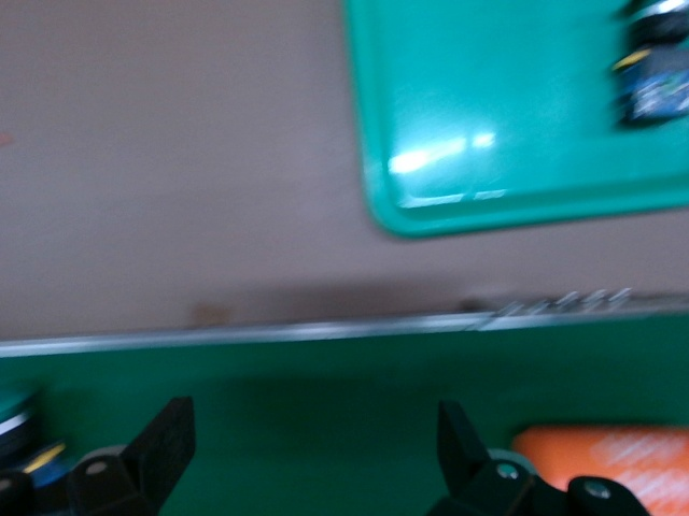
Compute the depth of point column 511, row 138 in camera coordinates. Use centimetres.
About 28.3 centimetres.
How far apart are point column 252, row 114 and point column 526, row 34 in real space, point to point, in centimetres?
About 19.5 centimetres.
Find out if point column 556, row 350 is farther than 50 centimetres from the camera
No.
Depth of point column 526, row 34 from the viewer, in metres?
About 0.278 metres.
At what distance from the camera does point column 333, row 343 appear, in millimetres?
About 232 millimetres.
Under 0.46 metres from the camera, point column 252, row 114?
Yes.
